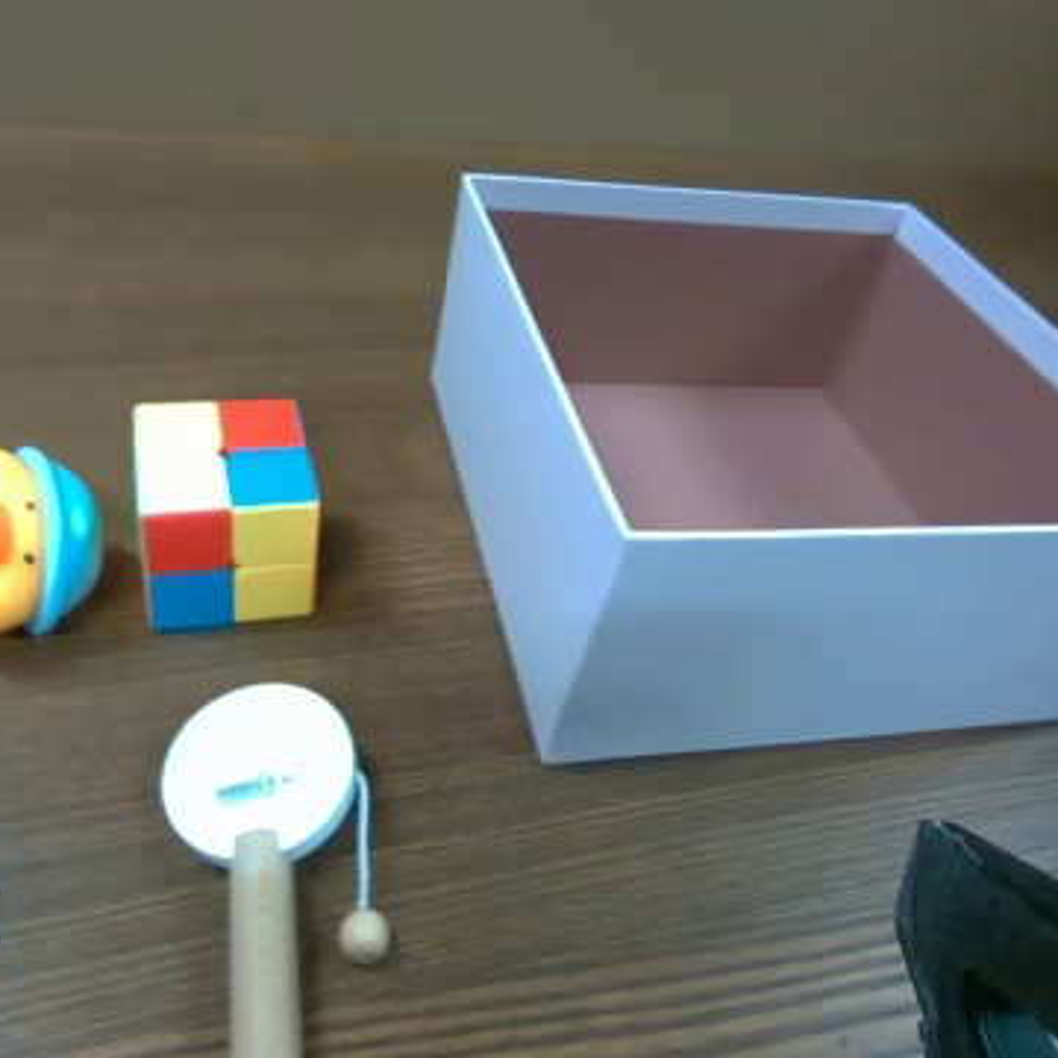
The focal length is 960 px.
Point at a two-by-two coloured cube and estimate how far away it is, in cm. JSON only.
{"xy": [227, 498], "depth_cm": 26.6}
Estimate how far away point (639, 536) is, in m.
0.21
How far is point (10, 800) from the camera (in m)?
0.24
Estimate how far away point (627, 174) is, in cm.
60.6
